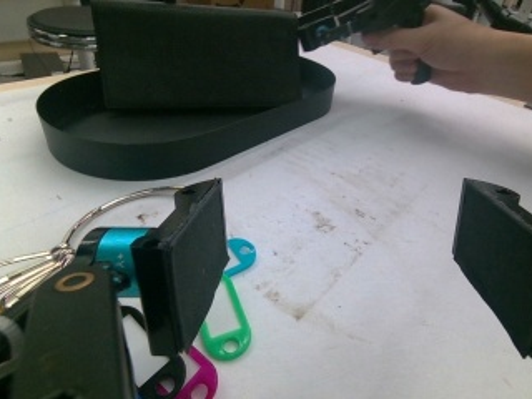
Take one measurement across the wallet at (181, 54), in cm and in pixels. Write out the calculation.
Real span ≈ 18.5 cm
Opposite edges: (97, 54), (298, 54)
Span in pixels = 298 - 97 = 201 px
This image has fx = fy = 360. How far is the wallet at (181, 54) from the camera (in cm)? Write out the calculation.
Depth = focal length · real span / span in pixels = 360 · 18.5 / 201 = 33.1 cm
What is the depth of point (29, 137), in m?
0.285
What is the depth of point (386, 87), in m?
0.494
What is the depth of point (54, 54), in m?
2.034
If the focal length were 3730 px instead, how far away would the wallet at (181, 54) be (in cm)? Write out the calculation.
Depth = focal length · real span / span in pixels = 3730 · 18.5 / 201 = 343.3 cm
